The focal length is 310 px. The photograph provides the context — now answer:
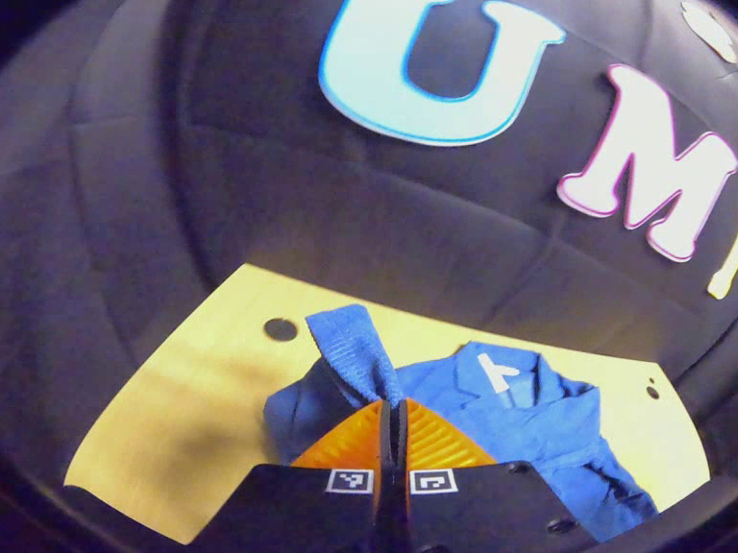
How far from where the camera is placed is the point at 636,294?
1.462 feet

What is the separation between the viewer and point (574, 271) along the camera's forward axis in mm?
454

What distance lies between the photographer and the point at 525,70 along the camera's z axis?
0.917 ft

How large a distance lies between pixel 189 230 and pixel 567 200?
69.9cm

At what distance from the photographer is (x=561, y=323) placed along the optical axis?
53.0 centimetres

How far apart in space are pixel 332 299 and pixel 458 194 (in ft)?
1.03

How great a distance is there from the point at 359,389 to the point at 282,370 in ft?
0.96

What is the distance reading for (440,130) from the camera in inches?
14.11

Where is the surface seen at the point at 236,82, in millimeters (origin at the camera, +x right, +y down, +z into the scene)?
(-206, -326, 343)

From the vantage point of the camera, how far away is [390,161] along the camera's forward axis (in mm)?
403

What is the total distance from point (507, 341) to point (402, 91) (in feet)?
1.80

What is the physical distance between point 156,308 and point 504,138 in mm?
855

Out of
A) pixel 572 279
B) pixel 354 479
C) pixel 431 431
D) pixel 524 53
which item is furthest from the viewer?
pixel 572 279

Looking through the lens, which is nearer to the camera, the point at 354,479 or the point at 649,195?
the point at 354,479

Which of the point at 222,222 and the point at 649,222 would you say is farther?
the point at 222,222

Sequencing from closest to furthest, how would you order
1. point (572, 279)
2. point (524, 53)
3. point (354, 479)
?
point (354, 479) < point (524, 53) < point (572, 279)

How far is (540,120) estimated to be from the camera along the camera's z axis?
1.060ft

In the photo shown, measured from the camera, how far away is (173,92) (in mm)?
355

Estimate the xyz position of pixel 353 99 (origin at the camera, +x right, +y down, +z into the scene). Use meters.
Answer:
(-0.026, -0.267, 0.347)

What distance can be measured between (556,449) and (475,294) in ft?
1.11

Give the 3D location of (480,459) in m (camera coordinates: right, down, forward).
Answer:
(0.035, 0.069, 0.080)

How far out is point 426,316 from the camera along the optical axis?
58.9 cm

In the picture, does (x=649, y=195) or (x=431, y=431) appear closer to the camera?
(x=431, y=431)
